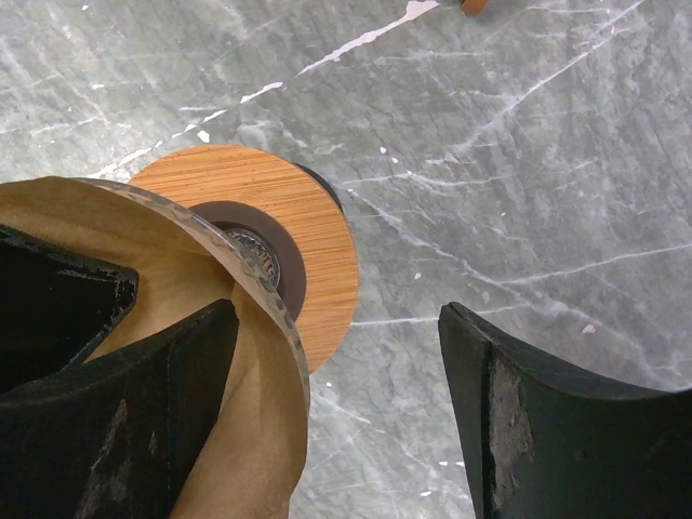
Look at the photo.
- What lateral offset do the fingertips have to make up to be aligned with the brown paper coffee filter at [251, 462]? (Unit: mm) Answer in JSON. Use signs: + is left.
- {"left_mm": 25}
